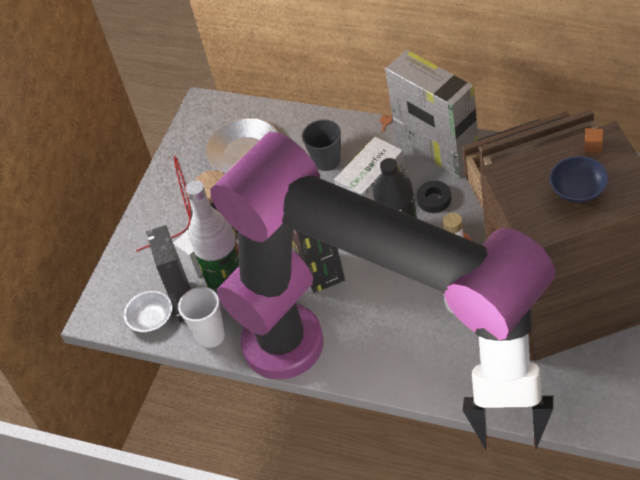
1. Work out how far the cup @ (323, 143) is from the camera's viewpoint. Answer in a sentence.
Along the camera's viewing axis, the cup @ (323, 143) is 2.55 meters out.
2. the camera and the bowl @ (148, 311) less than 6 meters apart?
yes
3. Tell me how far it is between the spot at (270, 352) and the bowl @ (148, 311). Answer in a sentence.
The distance of the spot at (270, 352) from the bowl @ (148, 311) is about 0.27 meters.
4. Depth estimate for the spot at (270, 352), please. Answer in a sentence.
The range from the camera to the spot at (270, 352) is 2.25 meters.
